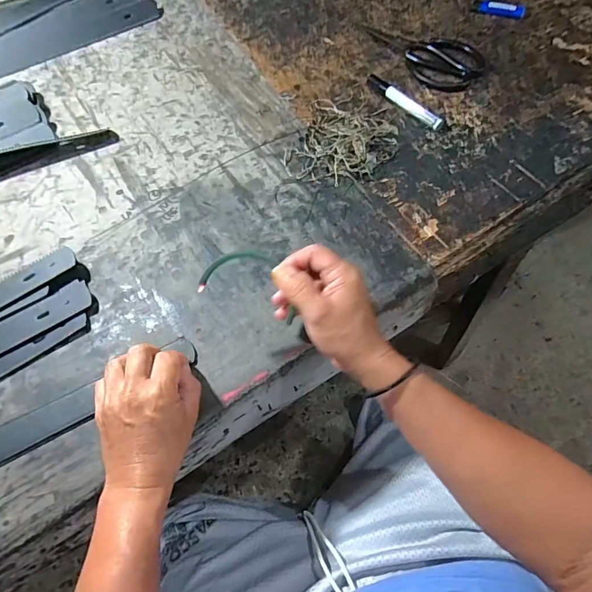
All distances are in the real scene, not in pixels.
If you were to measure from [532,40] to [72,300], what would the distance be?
75.0cm

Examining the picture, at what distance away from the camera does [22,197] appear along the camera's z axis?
54.7 centimetres

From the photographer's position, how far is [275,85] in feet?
2.063

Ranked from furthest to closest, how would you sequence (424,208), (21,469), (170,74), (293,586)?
(170,74) → (424,208) → (293,586) → (21,469)

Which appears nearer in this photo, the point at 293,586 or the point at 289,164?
the point at 293,586

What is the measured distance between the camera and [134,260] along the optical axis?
19.54 inches

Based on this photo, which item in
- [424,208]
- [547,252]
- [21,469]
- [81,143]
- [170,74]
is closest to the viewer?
[21,469]

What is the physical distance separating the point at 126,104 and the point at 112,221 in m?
0.209

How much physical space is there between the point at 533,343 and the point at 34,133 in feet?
4.269

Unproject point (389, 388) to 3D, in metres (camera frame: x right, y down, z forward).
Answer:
(0.080, 0.079, 0.361)

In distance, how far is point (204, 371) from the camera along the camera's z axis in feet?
1.401

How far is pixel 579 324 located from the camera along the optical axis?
127.2 centimetres

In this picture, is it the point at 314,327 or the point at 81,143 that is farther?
the point at 81,143

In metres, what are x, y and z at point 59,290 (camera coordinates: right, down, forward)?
(-0.260, -0.006, 0.468)

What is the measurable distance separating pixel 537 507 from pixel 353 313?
198mm

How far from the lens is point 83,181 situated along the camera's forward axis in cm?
55.4

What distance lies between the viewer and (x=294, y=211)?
0.515m

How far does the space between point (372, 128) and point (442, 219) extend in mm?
170

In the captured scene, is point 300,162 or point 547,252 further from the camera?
point 547,252

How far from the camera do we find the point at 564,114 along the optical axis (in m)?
0.573

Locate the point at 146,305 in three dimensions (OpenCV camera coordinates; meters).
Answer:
(-0.165, 0.011, 0.470)

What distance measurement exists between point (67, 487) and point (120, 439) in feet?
0.285

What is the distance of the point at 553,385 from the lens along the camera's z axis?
1.178m
